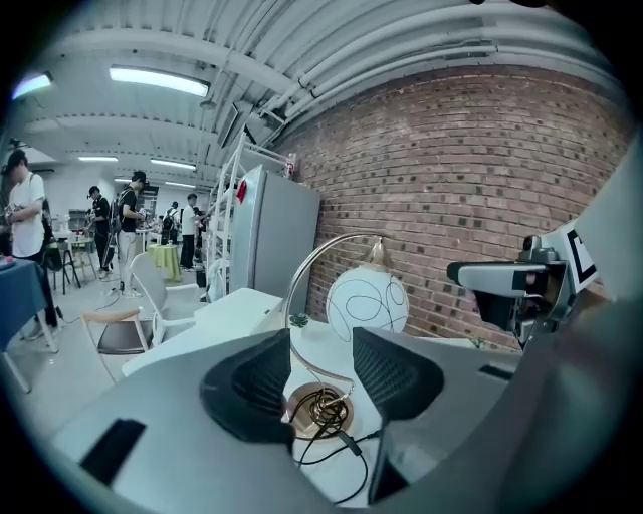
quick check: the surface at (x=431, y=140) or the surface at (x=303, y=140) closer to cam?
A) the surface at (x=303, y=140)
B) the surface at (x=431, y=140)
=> B)
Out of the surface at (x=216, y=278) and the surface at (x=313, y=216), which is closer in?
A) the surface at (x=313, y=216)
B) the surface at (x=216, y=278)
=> A)
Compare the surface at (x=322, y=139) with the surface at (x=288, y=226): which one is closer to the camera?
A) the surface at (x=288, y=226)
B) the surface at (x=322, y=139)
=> A)
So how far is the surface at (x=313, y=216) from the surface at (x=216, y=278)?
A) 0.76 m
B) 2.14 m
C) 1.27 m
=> C)
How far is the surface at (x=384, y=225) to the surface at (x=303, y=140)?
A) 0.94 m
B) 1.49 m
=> B)
